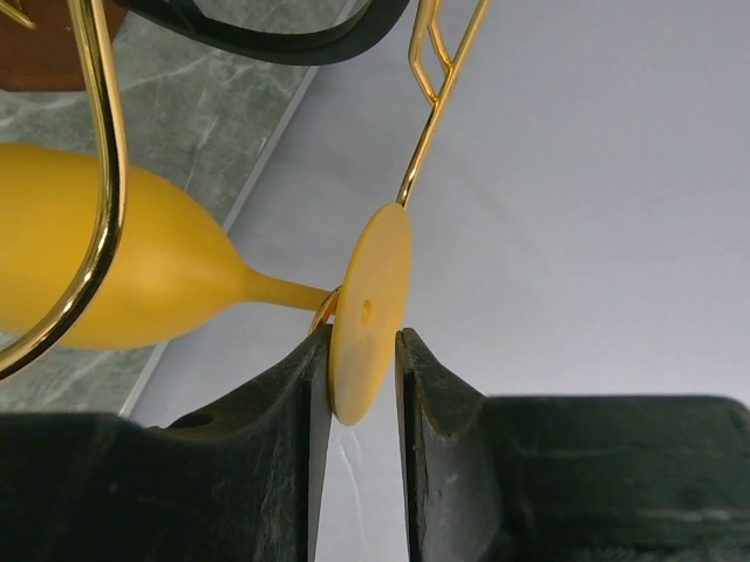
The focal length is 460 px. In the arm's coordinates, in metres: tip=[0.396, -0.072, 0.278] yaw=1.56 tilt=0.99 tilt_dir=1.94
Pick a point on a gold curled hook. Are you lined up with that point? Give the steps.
Gold curled hook: pixel (19, 351)
Spot straight below the gripper: (366, 325)
Gap right in the picture ≈ -0.082 m
Gap up in the picture ≈ 0.040 m (measured in the arm's xy plane; from this camera angle, the point appears below the landing spot)
Picture right, in the arm's axes = (cos(yaw), sin(yaw)) = (cos(1.56), sin(1.56)) = (0.011, 1.000)
Picture up, in the arm's axes = (-sin(yaw), cos(yaw)) = (-1.000, 0.011)
Move = gap right · picture right + gap up · picture up = -0.082 · (0.011, 1.000) + 0.040 · (-1.000, 0.011) = (-0.041, -0.082) m
Goal = tip + move = (0.396, -0.072) + (-0.041, -0.082) = (0.355, -0.154) m
Distance to move = √((-0.041)² + (-0.082)²) = 0.092 m
Lined up (within 0.02 m)? 0.092 ≥ 0.02, so no
